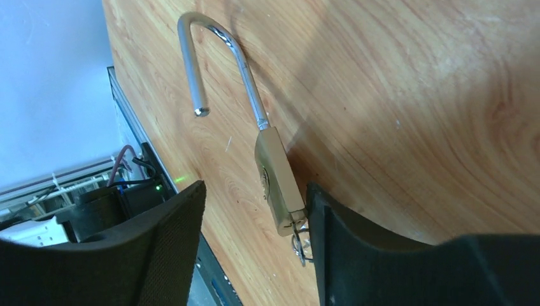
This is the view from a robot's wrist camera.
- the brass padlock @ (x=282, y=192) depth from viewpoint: 13.5 cm
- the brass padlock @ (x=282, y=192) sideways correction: Right by 1.3 cm
